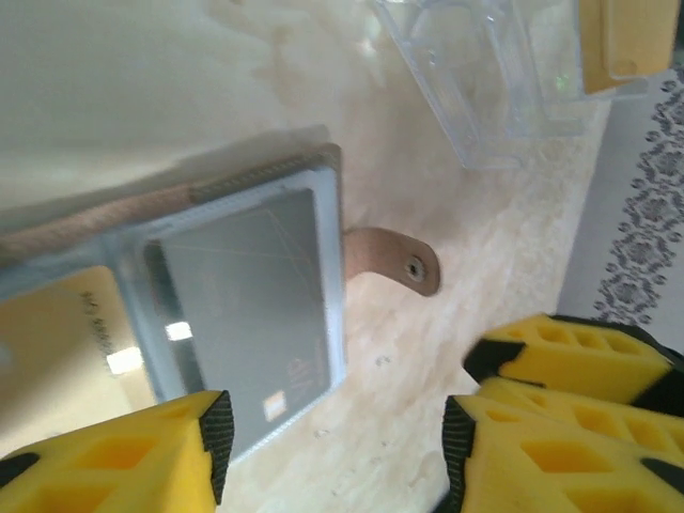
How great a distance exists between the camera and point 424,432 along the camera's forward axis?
318 millimetres

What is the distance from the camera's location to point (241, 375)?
0.454ft

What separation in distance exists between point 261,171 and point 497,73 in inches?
6.90

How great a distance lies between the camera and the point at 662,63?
201 mm

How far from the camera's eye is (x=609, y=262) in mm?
571

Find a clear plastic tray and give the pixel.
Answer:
(470, 96)

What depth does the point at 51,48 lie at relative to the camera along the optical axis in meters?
0.09

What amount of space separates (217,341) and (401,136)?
0.388 feet

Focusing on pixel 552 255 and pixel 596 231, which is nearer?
pixel 552 255

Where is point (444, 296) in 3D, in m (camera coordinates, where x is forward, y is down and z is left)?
(0.272, 0.024, -0.071)

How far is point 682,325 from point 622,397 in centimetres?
52.9

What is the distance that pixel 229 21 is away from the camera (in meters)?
0.11

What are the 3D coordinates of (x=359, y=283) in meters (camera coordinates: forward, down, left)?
(0.194, 0.011, -0.011)

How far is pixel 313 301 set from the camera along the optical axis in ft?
0.52

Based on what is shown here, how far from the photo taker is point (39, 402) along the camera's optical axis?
0.09m

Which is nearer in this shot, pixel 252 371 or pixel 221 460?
pixel 221 460

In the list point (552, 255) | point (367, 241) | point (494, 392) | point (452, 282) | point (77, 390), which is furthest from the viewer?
point (552, 255)

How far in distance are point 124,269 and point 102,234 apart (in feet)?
0.03
